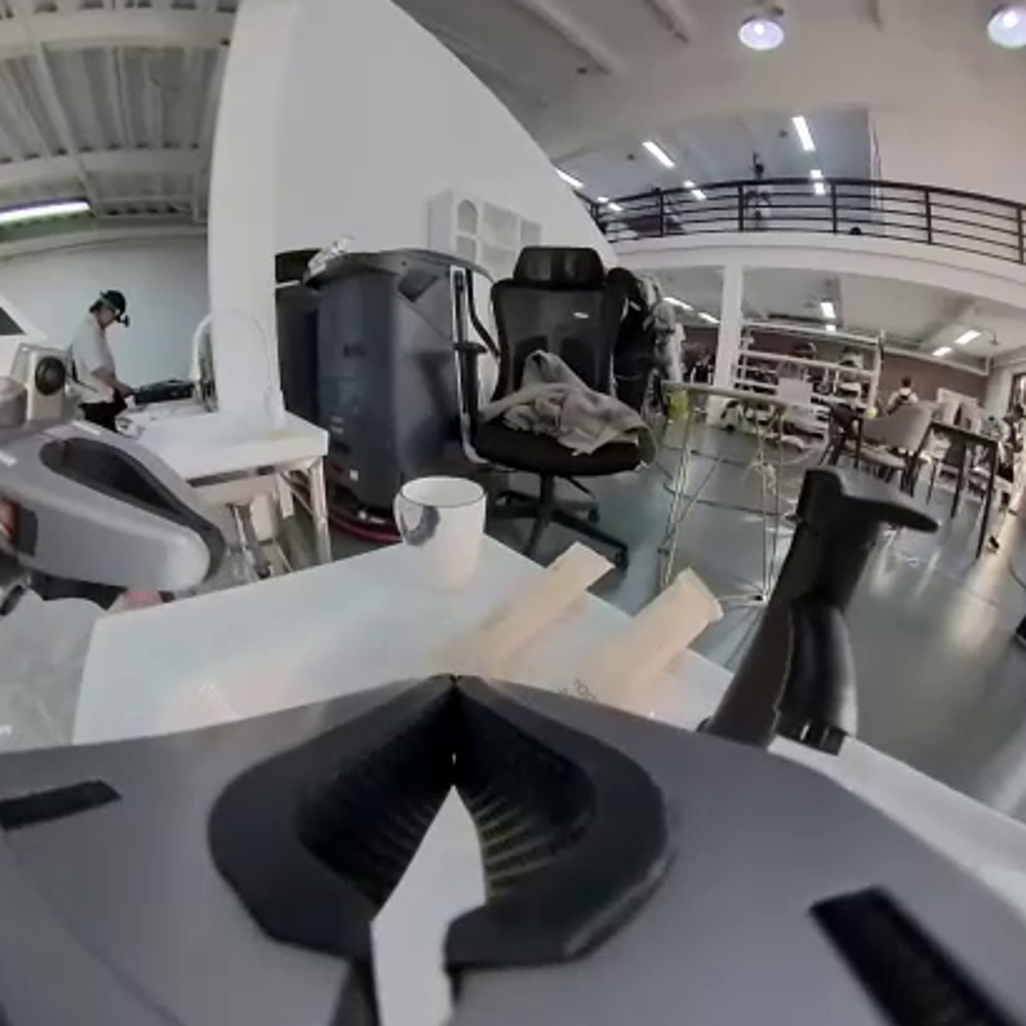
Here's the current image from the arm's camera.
The packs at (x=536, y=606) — depth?
A. 1427 millimeters
B. 655 millimeters
C. 301 millimeters
D. 138 millimeters
C. 301 millimeters
The cup at (x=439, y=529) — depth?
A. 219 millimeters
B. 440 millimeters
C. 310 millimeters
C. 310 millimeters
How wide do my fingers need to spread to hold the cup at (x=439, y=529)?
A. 15 millimeters
B. 44 millimeters
C. 26 millimeters
D. 74 millimeters
D. 74 millimeters
need distance the packs at (x=536, y=606) to the cup at (x=439, y=529)
A. 23 millimeters
B. 103 millimeters
C. 220 millimeters
D. 48 millimeters
B. 103 millimeters
